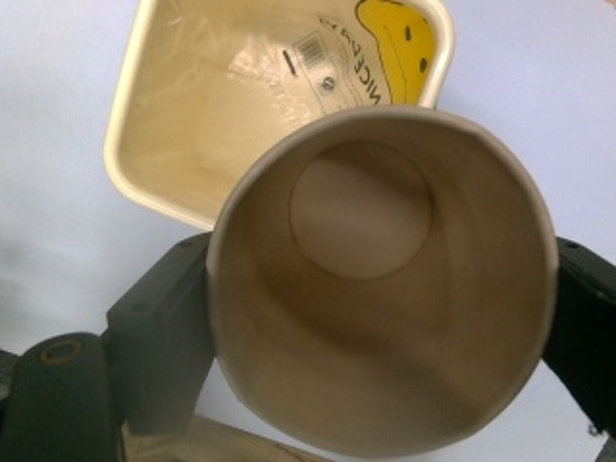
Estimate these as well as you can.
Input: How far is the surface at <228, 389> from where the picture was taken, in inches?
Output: 16.7in
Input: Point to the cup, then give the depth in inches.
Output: <380, 280>, 6.1in
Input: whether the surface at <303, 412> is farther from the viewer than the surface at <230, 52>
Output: no
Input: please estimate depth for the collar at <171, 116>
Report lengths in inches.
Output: can't see any collar
